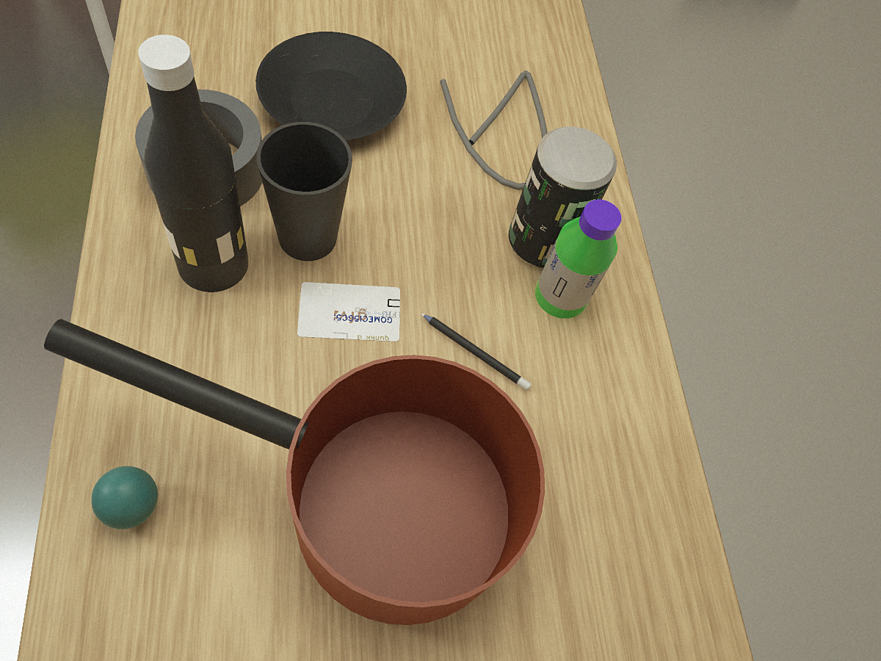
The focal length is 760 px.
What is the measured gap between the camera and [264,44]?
0.80 meters

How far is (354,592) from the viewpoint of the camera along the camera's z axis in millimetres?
463

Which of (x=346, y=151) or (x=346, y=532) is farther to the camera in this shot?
(x=346, y=151)

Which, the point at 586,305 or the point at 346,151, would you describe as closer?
the point at 346,151

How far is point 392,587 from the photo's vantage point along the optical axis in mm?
550

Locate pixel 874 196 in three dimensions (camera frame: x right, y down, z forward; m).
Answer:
(0.964, -0.298, 1.696)

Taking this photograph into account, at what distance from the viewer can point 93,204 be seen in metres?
0.68

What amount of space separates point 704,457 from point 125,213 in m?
1.04

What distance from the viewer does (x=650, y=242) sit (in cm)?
155.0

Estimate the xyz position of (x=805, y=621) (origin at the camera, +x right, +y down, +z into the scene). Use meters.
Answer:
(0.584, 0.466, 1.220)

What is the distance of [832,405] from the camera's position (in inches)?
55.93

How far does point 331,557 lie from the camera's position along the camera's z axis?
554 mm

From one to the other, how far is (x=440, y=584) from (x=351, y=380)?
6.47 inches

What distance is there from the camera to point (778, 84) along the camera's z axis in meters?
1.83

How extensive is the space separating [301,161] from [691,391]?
0.98m

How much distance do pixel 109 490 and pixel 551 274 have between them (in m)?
0.38

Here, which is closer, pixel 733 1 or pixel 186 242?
pixel 186 242
